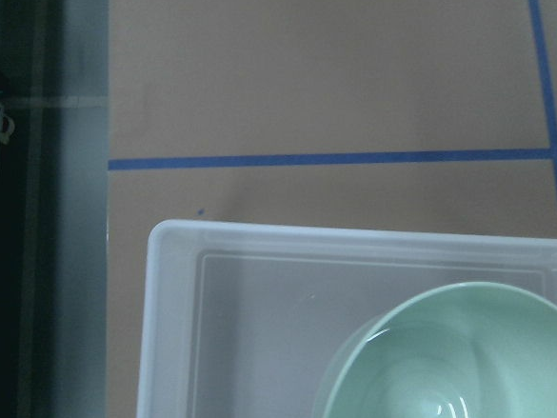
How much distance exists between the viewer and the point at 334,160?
1.288 feet

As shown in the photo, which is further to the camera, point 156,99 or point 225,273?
point 156,99

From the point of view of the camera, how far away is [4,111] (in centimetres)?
128.1

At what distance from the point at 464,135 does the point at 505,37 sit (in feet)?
0.343

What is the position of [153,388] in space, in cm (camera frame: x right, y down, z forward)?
(-7.9, 11.5, 28.1)

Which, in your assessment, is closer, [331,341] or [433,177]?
[331,341]

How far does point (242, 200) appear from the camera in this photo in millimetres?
388

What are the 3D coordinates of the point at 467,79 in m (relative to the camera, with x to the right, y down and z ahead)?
(0.172, -0.118, 0.403)

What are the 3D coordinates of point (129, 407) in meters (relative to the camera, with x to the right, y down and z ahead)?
(-0.121, 0.162, 0.361)

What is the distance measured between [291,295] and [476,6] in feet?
1.046

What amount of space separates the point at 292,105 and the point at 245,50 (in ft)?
0.223

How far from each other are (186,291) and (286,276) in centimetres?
8.4

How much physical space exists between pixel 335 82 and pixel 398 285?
189 mm

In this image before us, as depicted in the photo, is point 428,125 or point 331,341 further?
point 428,125

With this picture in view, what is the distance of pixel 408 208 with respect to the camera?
0.385 m

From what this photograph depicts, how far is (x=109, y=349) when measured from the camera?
0.370m

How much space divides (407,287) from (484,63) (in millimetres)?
218

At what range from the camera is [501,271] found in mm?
373

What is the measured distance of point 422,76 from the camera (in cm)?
40.4

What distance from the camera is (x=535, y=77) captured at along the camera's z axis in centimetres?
40.3

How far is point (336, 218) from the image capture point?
1.261 feet
